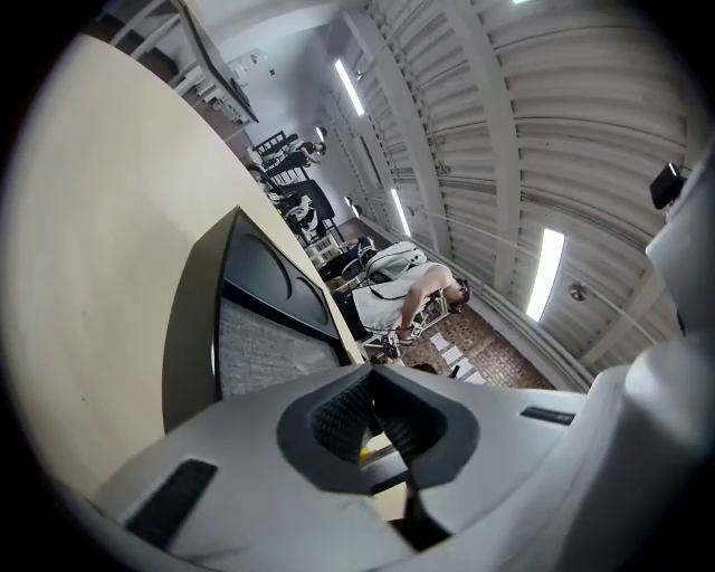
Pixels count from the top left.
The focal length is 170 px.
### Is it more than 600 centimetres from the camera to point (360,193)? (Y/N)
N

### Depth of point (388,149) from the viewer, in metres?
3.32 metres

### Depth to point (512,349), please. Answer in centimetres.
199 centimetres

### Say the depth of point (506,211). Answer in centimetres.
149 centimetres

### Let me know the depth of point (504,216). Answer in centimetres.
155 centimetres

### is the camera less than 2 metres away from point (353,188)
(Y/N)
N

